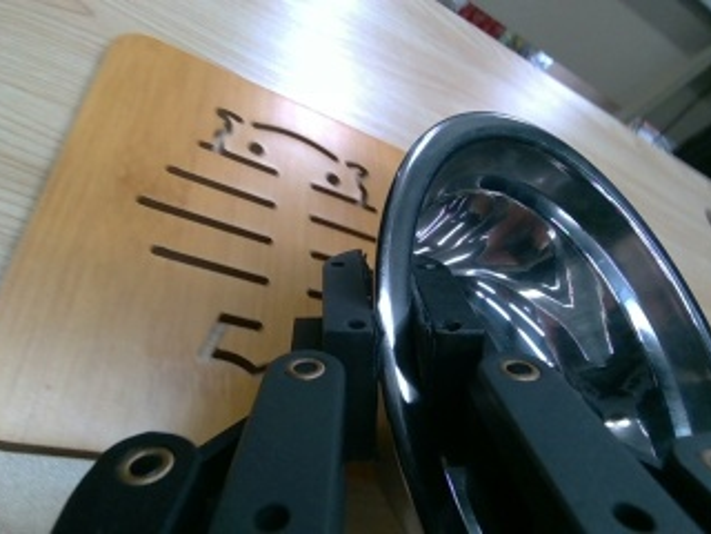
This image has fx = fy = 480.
- Next, the distance between point [56, 434] and point [214, 103]. Answer in centimeters. Leave out the unit.
= 12.1
- Range to point [112, 123]? Answer in centimeters. Leave out the unit.
= 14.4
- Does point [565, 30] lie farther from the camera than point [52, 446]?
= yes
- Point [7, 414] and point [207, 414]: which of them is farther from the lens?
= point [207, 414]
- Point [207, 414] from point [7, 414], distance? Answer in centimeters. Leave out the unit.
= 4.1
- How far into the scene is point [214, 103], counting from the camera? Answer in centimeters. Leave out the unit.
= 17.2
- How far is point [56, 434] from where the picture was taken? Answer in centimeters. Leave out the unit.
= 9.8
- How far apart are point [565, 30] and point [52, 446] in real space, point to point? Answer in centimeters. Leave out the unit.
= 177.7
